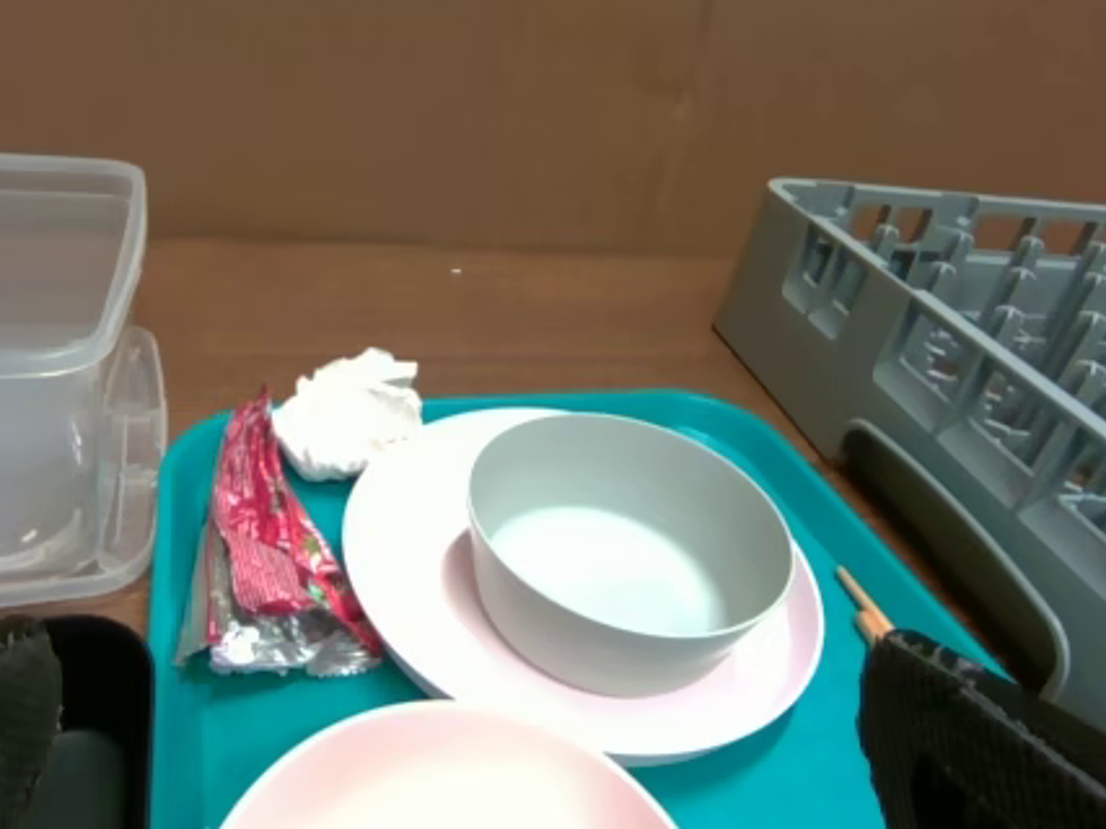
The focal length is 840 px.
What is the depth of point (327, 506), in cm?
36.0
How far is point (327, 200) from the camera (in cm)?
60.0
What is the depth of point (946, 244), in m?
0.58
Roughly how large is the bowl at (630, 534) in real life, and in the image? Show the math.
Actual size ≈ 11.4 cm
Opposite edges: (475, 555), (791, 555)
Apparent size = 791 - 475 = 316 px
